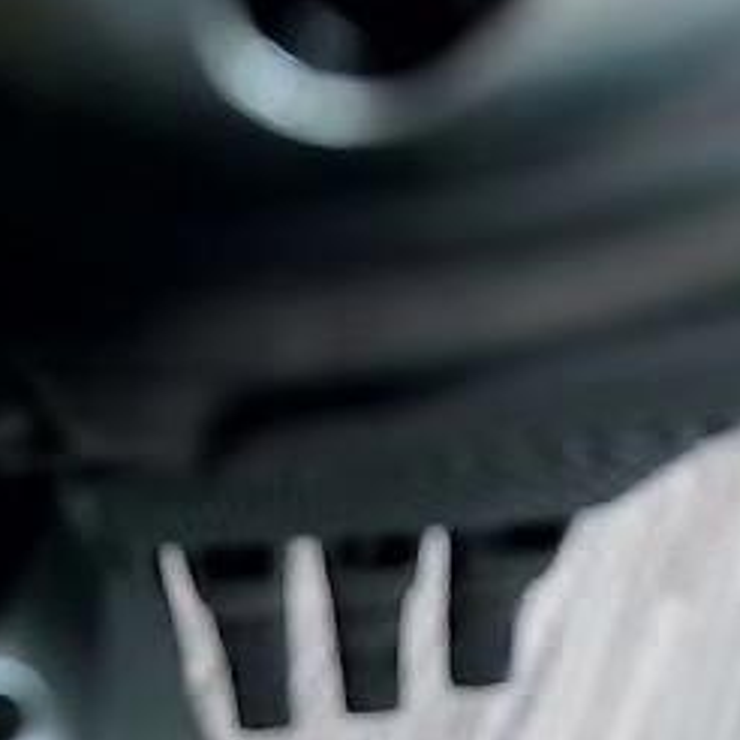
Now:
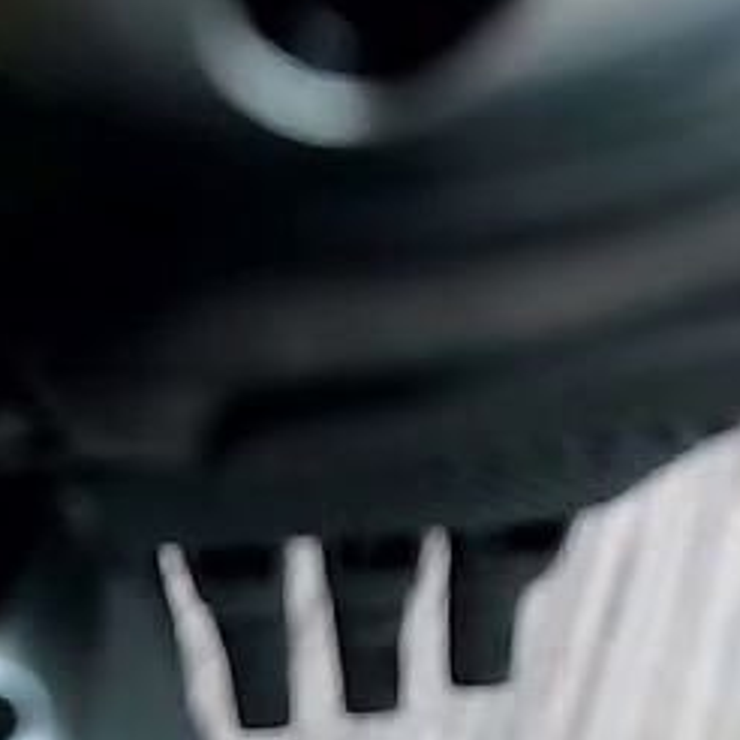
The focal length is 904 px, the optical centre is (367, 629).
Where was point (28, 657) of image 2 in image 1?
on the gripper
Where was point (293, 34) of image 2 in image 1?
on the gripper
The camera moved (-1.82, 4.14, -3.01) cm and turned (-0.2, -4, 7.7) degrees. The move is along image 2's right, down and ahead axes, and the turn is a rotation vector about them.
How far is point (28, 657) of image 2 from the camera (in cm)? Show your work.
In image 1: it moves with the camera, so can't triangulate
Depth by eye ≈ 5.9 cm
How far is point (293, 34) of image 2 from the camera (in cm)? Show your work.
In image 1: it moves with the camera, so can't triangulate
Depth by eye ≈ 4.4 cm
